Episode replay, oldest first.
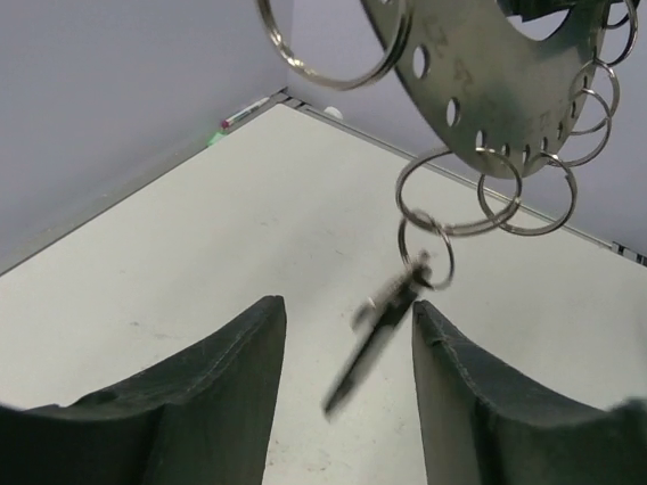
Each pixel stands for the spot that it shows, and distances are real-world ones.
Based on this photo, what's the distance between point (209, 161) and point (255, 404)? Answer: 0.678 m.
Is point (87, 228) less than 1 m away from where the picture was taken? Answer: Yes.
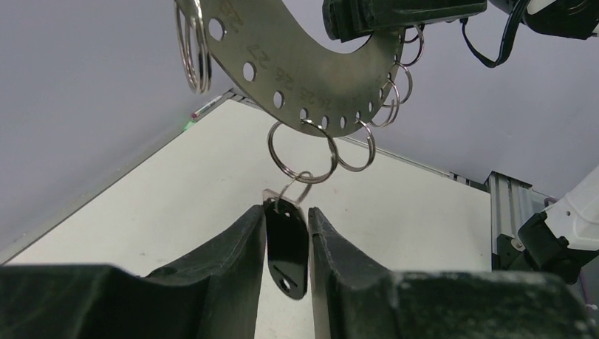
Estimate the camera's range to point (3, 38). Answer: 0.399 m.
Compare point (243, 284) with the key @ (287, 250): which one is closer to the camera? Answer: Point (243, 284).
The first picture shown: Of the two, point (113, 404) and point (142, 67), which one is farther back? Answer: Point (142, 67).
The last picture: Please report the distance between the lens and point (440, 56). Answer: 0.689 m.
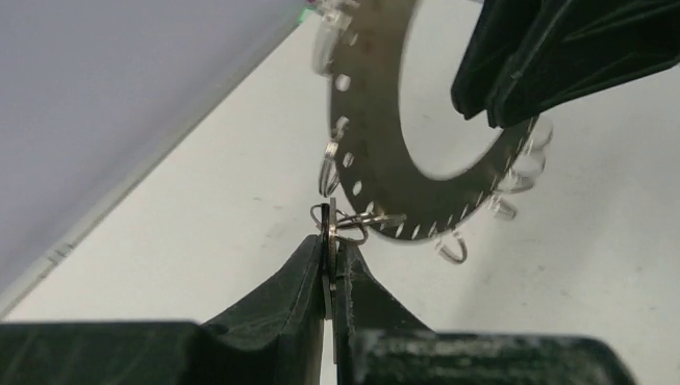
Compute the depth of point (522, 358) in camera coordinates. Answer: 0.031 m.
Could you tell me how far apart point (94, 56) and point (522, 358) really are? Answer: 0.598 m.
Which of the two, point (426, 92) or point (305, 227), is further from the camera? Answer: Point (426, 92).
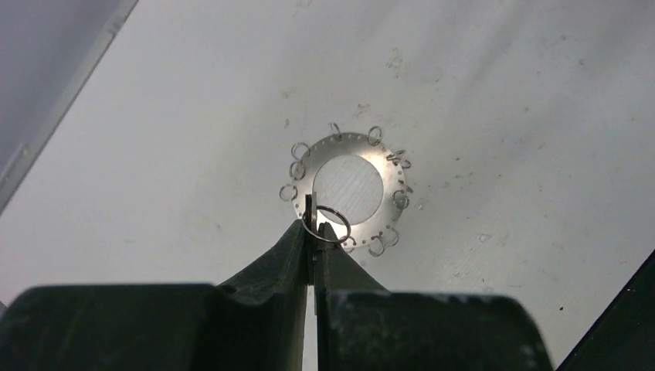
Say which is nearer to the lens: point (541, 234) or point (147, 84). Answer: Point (541, 234).
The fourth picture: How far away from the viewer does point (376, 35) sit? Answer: 0.410 m.
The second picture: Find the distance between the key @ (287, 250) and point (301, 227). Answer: 0.013 m.
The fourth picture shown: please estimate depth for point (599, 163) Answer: 0.367 m.
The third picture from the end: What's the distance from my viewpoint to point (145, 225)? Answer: 0.549 m.
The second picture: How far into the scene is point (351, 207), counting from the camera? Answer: 0.645 m.
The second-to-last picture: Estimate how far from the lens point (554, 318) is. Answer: 0.466 m.
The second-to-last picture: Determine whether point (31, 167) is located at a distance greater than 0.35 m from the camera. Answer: Yes.
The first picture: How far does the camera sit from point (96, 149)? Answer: 0.651 m.
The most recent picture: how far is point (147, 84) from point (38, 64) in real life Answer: 0.151 m.
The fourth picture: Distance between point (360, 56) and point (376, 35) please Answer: 0.033 m.
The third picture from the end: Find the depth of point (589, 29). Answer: 0.235 m.
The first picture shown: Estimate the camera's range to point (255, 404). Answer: 0.115 m.
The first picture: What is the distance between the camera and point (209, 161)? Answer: 0.756 m.
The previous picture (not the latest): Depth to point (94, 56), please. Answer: 0.522 m.
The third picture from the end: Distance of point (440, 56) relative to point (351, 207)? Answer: 0.378 m.
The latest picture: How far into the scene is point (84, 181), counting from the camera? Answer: 0.470 m.
